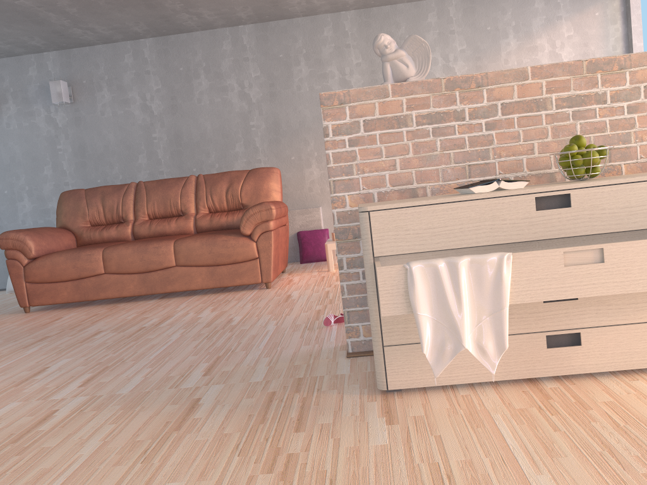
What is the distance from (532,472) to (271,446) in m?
0.67

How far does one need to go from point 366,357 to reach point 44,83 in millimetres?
5298

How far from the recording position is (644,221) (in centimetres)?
170

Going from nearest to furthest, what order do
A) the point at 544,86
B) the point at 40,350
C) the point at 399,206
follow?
1. the point at 399,206
2. the point at 544,86
3. the point at 40,350

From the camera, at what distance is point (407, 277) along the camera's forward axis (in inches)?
61.0

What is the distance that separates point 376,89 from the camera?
2157mm

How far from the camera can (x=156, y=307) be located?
3954 mm

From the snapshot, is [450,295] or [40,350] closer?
[450,295]

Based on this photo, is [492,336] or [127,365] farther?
[127,365]

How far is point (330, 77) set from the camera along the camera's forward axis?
226 inches

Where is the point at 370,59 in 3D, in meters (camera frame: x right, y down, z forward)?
(0.48, -1.87, 5.70)

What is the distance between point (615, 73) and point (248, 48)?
4339mm

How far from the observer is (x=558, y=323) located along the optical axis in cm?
174

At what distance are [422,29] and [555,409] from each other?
191 inches

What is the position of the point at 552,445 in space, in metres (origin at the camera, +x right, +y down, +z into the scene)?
(0.56, 0.49, 1.36)

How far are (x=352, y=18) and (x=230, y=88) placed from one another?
143 centimetres

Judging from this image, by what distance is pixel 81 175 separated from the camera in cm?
601

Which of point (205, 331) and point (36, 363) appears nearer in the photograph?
point (36, 363)

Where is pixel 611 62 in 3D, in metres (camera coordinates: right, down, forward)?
(1.07, -0.67, 2.09)

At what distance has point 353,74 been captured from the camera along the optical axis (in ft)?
18.8

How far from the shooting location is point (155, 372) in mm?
2363

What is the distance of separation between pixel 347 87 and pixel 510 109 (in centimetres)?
379

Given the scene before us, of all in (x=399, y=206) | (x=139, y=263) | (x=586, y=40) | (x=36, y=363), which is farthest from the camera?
(x=586, y=40)
